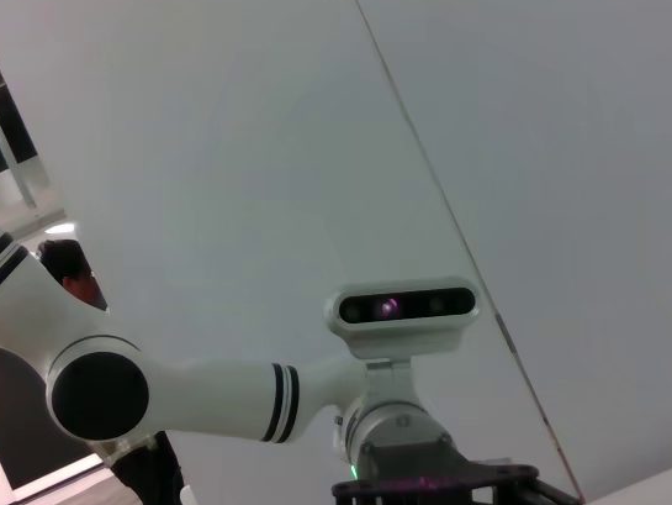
Which is the closer of the two, the surface at (28, 447) or the surface at (222, 137)?
The surface at (222, 137).
Camera distance of the surface at (157, 425)? Use m.
0.472 metres.
how far the surface at (222, 137) from the surface at (28, 447)
Use m.
4.225 metres.
The surface at (641, 336): more than 0.5 metres from the lens or not?
Yes.
How far back from the lens is the surface at (32, 203)? Use m.
4.574 metres.
